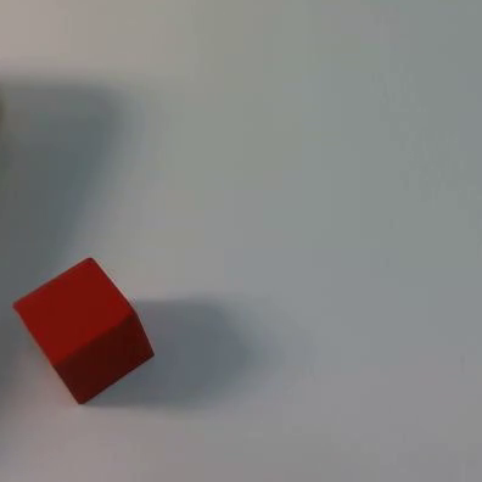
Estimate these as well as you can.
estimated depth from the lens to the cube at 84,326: 39 centimetres.
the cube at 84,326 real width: 5 centimetres.
